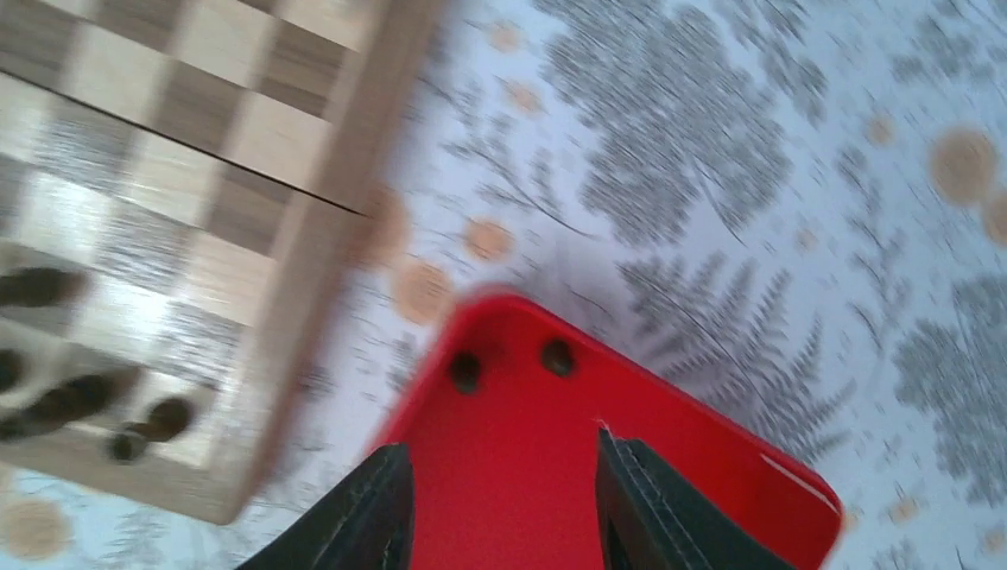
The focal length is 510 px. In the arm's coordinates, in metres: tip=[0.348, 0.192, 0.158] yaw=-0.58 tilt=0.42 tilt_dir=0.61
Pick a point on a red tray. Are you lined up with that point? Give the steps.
Red tray: pixel (501, 439)
Where the gripper would land: (469, 345)
Error right in the picture ≈ 0.015 m
Error up in the picture ≈ -0.046 m
Picture right, in the arm's axes = (cos(yaw), sin(yaw)) = (cos(-0.58), sin(-0.58)) = (0.836, -0.548)
Picture up, in the arm's axes = (-sin(yaw), cos(yaw)) = (0.548, 0.836)
Move = error right × picture right + error up × picture up = 0.015 × (0.836, -0.548) + (-0.046) × (0.548, 0.836) = (-0.013, -0.047) m
Target = tip + move = (0.348, 0.192) + (-0.013, -0.047) = (0.335, 0.145) m
Length of the move = √((-0.013)² + (-0.047)²) = 0.049 m
Lined up (within 0.02 m)? 0.049 ≥ 0.02, so no
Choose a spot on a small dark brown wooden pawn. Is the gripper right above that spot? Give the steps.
Small dark brown wooden pawn: pixel (36, 285)
Where the gripper would land: (469, 345)
Error right in the picture ≈ -0.162 m
Error up in the picture ≈ 0.032 m
Picture right, in the arm's axes = (cos(yaw), sin(yaw)) = (cos(-0.58), sin(-0.58)) = (0.836, -0.548)
Picture up, in the arm's axes = (-sin(yaw), cos(yaw)) = (0.548, 0.836)
Move = error right × picture right + error up × picture up = -0.162 × (0.836, -0.548) + 0.032 × (0.548, 0.836) = (-0.118, 0.116) m
Target = tip + move = (0.348, 0.192) + (-0.118, 0.116) = (0.230, 0.308) m
Length of the move = √((-0.118)² + 0.116²) = 0.165 m
Lined up (within 0.02 m)? 0.165 ≥ 0.02, so no
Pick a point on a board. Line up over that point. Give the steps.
Board: pixel (201, 112)
Where the gripper would land: (469, 345)
Error right in the picture ≈ -0.104 m
Error up in the picture ≈ 0.098 m
Picture right, in the arm's axes = (cos(yaw), sin(yaw)) = (cos(-0.58), sin(-0.58)) = (0.836, -0.548)
Picture up, in the arm's axes = (-sin(yaw), cos(yaw)) = (0.548, 0.836)
Move = error right × picture right + error up × picture up = -0.104 × (0.836, -0.548) + 0.098 × (0.548, 0.836) = (-0.033, 0.139) m
Target = tip + move = (0.348, 0.192) + (-0.033, 0.139) = (0.315, 0.331) m
Length of the move = √((-0.033)² + 0.139²) = 0.143 m
Lined up before the move (within 0.02 m)? 0.143 ≥ 0.02, so no
